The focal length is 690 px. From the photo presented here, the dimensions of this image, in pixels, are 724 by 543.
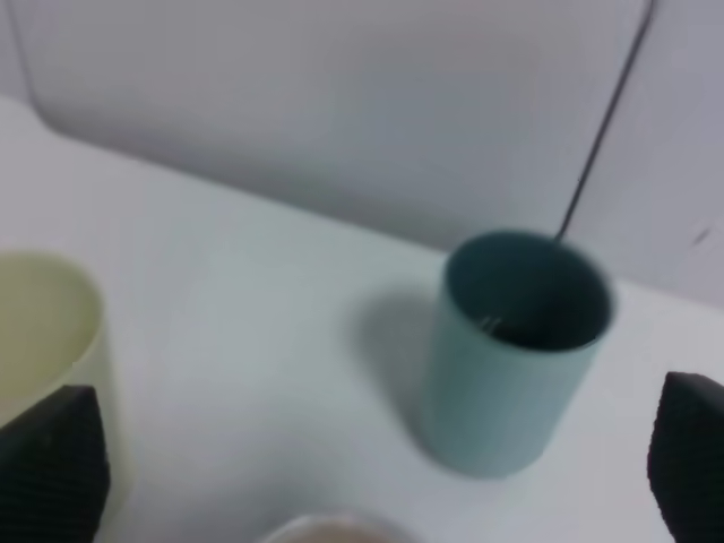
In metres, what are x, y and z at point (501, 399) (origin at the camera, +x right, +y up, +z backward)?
(0.053, -0.049, -0.268)

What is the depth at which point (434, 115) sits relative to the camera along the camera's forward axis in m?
0.427

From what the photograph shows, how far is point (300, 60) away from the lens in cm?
44.1

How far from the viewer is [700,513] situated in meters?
0.109

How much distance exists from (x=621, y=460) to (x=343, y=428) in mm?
137

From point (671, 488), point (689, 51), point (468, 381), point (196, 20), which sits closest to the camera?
point (671, 488)

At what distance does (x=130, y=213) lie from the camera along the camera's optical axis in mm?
445

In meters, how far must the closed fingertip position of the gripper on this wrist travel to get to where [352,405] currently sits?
0.227

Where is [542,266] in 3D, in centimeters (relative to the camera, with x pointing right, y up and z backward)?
(8.2, 0.3, -31.9)

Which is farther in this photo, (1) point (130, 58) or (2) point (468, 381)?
(1) point (130, 58)

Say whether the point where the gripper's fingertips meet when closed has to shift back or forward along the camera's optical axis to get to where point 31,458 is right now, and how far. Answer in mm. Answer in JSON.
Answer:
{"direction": "back", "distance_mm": 26}

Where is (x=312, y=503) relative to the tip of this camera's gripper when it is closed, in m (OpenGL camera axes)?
(-0.025, -0.072, -0.184)

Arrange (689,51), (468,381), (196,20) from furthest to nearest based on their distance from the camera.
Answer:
(196,20) → (689,51) → (468,381)

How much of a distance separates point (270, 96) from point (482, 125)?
5.81 inches

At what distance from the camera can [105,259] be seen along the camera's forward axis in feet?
1.350

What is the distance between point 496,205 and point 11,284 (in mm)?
298

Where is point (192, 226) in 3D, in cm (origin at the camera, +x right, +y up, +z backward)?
(-10.9, 2.9, -43.9)

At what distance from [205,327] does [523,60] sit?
0.227m

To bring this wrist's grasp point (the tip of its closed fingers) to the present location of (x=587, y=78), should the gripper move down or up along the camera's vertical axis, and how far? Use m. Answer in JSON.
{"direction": "up", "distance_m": 0.134}

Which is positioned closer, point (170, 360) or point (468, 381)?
point (468, 381)

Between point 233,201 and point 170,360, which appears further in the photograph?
point 233,201

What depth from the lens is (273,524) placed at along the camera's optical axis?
0.302m

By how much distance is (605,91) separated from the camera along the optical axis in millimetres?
374

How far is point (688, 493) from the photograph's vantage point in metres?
0.112

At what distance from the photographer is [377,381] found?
0.356m

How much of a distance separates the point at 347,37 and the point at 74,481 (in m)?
0.353

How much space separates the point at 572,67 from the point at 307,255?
186 mm
